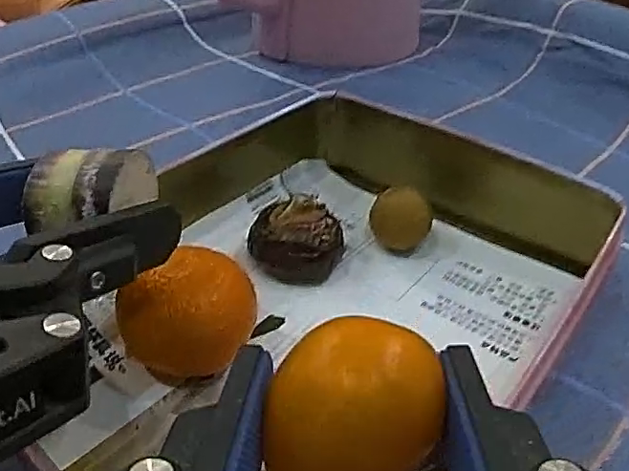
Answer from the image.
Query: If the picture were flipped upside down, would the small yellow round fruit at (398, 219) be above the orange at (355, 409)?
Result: no
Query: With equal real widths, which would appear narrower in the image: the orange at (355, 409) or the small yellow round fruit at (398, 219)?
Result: the small yellow round fruit
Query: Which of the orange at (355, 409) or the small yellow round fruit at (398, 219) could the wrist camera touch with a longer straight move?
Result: the small yellow round fruit
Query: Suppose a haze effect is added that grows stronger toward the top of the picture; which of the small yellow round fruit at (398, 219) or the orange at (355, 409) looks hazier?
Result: the small yellow round fruit
